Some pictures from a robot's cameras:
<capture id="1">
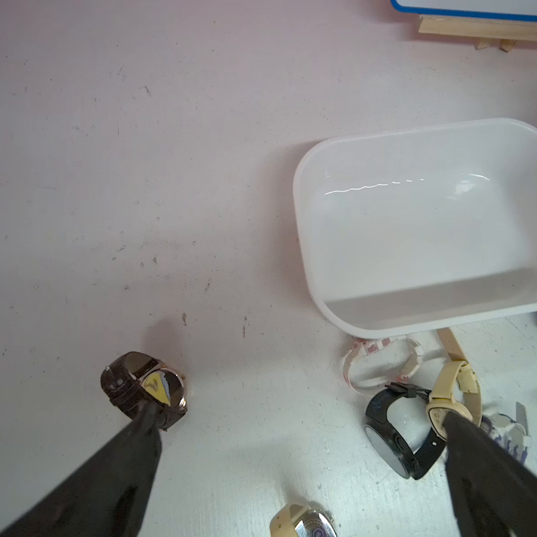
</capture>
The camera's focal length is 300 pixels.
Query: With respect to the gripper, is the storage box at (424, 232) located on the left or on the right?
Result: right
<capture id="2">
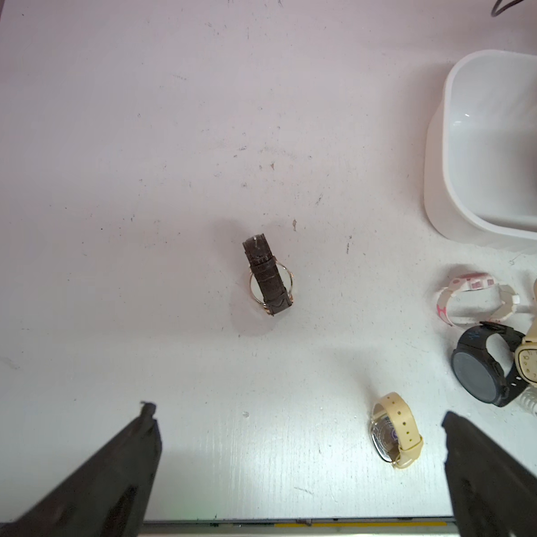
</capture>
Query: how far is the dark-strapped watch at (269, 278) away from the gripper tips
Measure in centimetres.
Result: approx. 14.0 centimeters
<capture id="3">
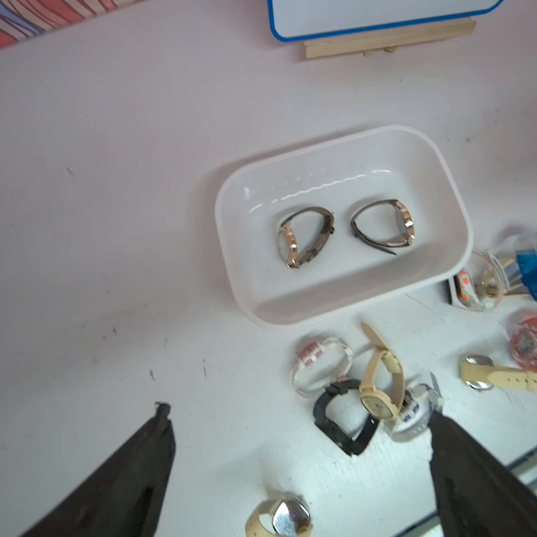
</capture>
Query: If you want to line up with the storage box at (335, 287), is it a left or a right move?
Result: right
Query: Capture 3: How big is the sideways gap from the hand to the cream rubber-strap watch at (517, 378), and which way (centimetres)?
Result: right by 20.5 centimeters
